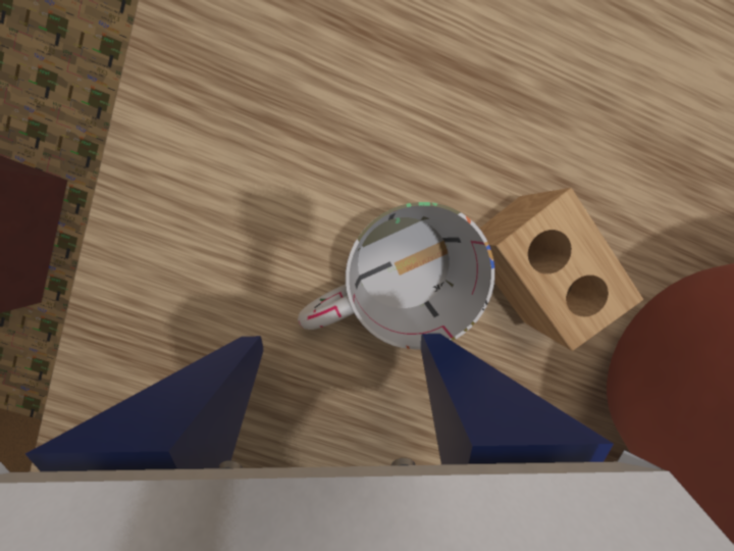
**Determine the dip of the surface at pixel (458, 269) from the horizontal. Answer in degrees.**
83

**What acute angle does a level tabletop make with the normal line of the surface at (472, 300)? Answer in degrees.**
2

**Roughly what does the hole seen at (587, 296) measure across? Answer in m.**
0.023

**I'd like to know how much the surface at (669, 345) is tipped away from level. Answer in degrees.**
72

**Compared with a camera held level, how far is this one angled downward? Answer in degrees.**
80

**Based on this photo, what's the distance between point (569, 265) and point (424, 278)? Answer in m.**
0.078

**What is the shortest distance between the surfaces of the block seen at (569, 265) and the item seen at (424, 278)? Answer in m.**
0.008

